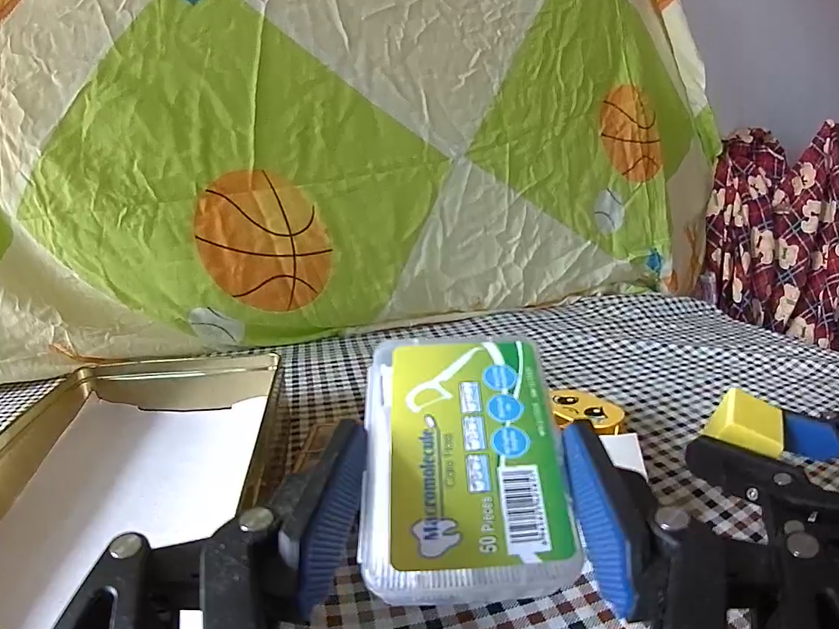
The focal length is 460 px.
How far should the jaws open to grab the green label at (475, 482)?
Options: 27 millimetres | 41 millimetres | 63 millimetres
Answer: 41 millimetres
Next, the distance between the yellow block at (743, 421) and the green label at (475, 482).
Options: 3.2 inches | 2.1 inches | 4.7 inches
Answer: 4.7 inches
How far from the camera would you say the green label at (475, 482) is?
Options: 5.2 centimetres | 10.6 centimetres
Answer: 10.6 centimetres
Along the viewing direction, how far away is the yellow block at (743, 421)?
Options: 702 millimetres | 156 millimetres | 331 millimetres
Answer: 156 millimetres
